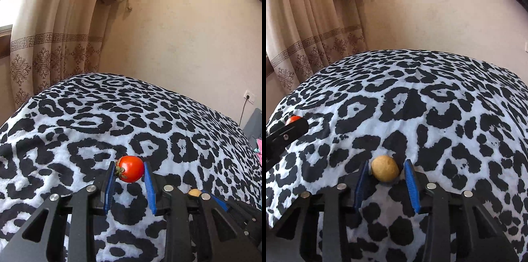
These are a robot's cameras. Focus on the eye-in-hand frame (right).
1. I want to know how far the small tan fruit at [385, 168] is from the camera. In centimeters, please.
10.9 centimeters
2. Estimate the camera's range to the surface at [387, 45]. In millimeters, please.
918 millimeters
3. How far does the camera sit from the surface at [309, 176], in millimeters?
122 millimeters
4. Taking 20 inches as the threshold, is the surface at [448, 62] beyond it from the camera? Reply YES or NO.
NO
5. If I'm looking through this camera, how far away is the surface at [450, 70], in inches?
9.8 inches
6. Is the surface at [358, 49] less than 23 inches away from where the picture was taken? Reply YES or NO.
NO
